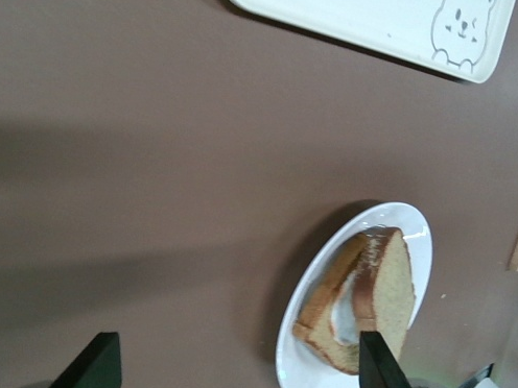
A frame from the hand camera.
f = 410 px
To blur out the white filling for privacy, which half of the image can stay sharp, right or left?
Left.
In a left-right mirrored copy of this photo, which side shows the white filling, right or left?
Left.
